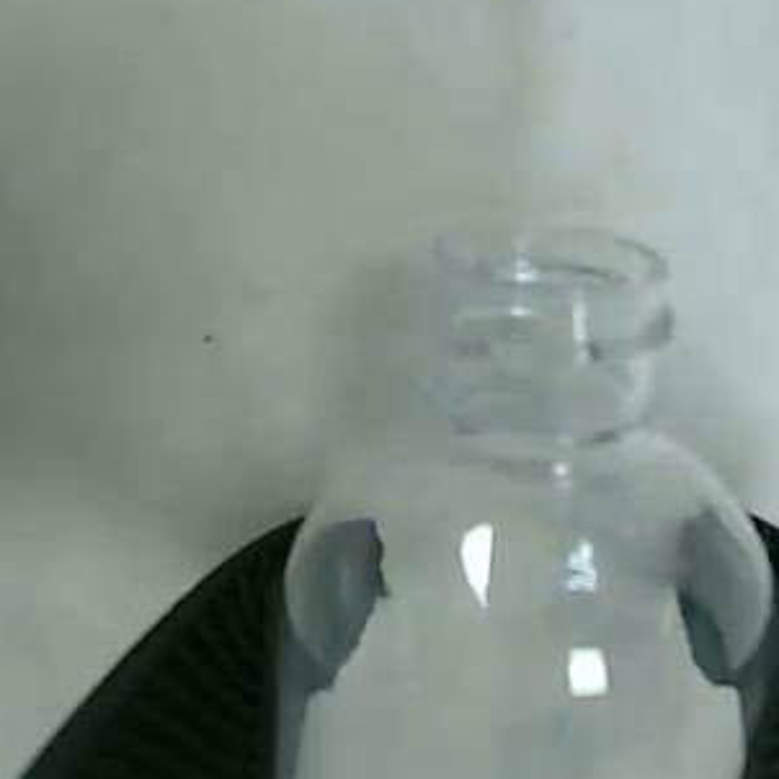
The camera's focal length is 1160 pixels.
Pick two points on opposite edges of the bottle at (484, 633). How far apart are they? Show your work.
Actual span ≈ 4.6 cm
Edge pixels: (288, 629), (763, 639)
Span in the image = √((763 - 288)² + (639 - 629)²) = 475 px
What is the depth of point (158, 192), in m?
0.113
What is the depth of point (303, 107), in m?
0.110
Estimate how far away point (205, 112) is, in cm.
11.0
